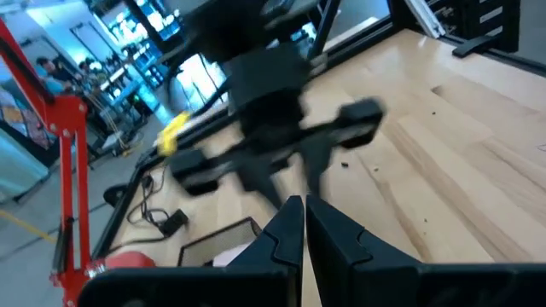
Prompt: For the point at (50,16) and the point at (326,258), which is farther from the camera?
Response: The point at (50,16)

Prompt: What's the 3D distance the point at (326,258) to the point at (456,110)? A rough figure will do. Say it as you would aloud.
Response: Thirty-seven centimetres

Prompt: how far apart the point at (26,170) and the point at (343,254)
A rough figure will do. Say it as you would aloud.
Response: Six hundred twenty-four centimetres

